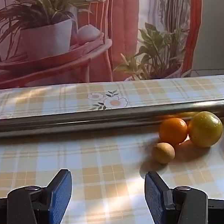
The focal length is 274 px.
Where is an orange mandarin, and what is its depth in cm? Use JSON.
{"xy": [173, 130], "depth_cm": 34.3}
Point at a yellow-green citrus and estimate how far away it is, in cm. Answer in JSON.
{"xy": [205, 128], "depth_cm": 33.0}
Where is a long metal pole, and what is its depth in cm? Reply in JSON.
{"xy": [75, 120], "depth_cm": 36.8}
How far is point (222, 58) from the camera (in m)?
1.520
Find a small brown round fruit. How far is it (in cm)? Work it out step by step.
Location: (163, 153)
Opposite edges: (153, 147), (173, 158)
Apparent size = sqrt((173 - 153)^2 + (158 - 147)^2) = 23 px
True size: about 2.8 cm
Depth = focal length * true size / apparent size = 274 * 2.8 / 23 = 33.4 cm
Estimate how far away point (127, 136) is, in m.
0.373
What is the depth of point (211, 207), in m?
0.093
